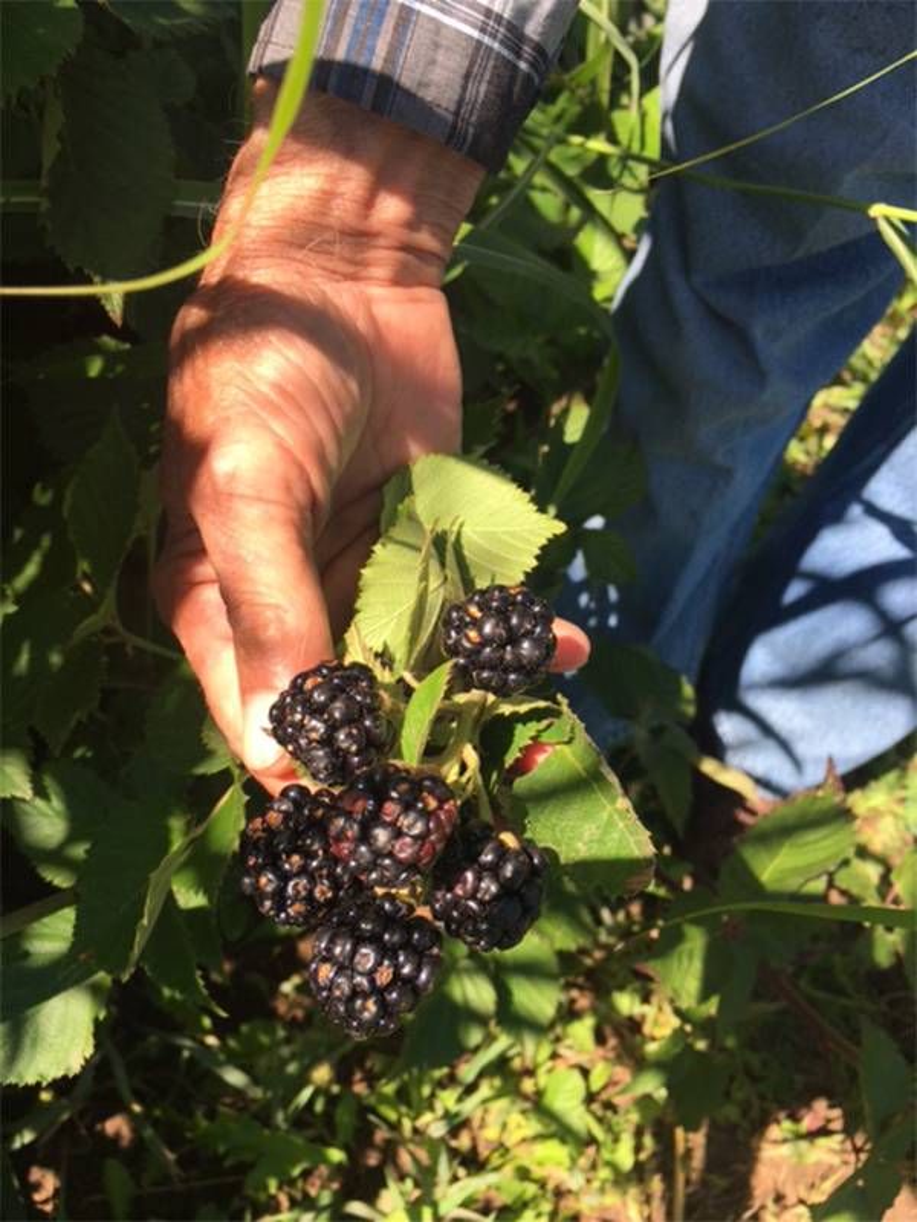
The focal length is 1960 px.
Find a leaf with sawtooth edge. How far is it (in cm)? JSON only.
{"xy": [584, 816], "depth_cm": 51.3}
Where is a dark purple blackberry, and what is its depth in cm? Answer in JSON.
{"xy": [373, 964], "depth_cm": 46.8}
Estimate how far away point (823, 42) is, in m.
0.57
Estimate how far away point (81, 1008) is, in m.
0.56
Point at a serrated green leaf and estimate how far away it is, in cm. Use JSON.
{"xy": [109, 165], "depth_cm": 56.5}
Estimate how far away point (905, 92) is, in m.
0.57
